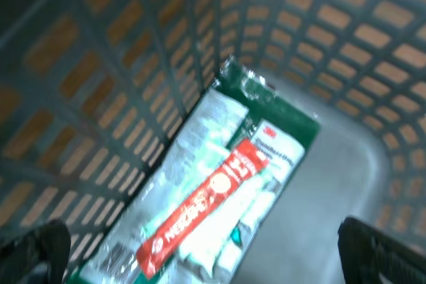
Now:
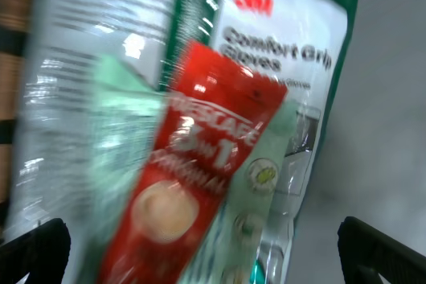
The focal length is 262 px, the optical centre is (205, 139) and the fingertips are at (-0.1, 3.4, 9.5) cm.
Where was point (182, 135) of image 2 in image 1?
[233, 162]
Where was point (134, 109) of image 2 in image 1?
[218, 151]
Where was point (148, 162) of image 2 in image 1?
[219, 166]
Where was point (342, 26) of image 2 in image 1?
[300, 153]
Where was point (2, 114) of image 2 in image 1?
[170, 136]
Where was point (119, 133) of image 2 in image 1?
[211, 156]
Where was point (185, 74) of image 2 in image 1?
[240, 146]
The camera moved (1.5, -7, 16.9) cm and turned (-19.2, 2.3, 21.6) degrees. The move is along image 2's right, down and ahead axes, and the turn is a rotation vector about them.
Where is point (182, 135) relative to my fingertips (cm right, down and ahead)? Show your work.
In image 1: (233, 162)
Lens distortion: small
Without the rotation = (233, 162) rotated by (19.2, -2.3, -21.6) degrees = (213, 64)
Disparity in y = 64 - 135 = -71 px
Pixels from centre = 64 - 139 = -75 px
Depth = (focal length * move down - pixels from centre * move ahead) / disparity = (262 * (-7) - (-75) * 16.9) / (-71) = (-1834 - (-1267.5)) / (-71) = -566.5 / (-71) = 8.0 cm
Right of the camera = (x - centre x) * depth / focal length = (182 - 205) * 8.0 / 262 = -0.7 cm
Down from the camera = (y - centre y) * depth / focal length = (135 - 139) * 8.0 / 262 = -0.1 cm
From the fingertips = (right, down, depth) - fingertips = (-0.7, -0.1, 8.0) - (-0.1, 3.4, 9.5) = (-0.6, -3.5, -1.5) cm
Between the fingers? no
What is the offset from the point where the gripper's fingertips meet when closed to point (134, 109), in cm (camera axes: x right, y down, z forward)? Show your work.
In image 1: (218, 151)
Lens distortion: small
Without the rotation = (218, 151) rotated by (19.2, -2.3, -21.6) degrees = (195, 59)
Disparity in x = 195 - 134 = 61 px
Pixels from centre = 195 - 205 = -10 px
Depth = (focal length * move right - pixels from centre * move ahead) / disparity = (262 * 1.5 - (-10) * 16.9) / 61 = (393 - (-169)) / 61 = 562 / 61 = 9.2 cm
Right of the camera = (x - centre x) * depth / focal length = (134 - 205) * 9.2 / 262 = -2.5 cm
Down from the camera = (y - centre y) * depth / focal length = (109 - 139) * 9.2 / 262 = -1.1 cm
From the fingertips = (right, down, depth) - fingertips = (-2.5, -1.1, 9.2) - (-0.1, 3.4, 9.5) = (-2.4, -4.5, -0.3) cm
Between the fingers? no
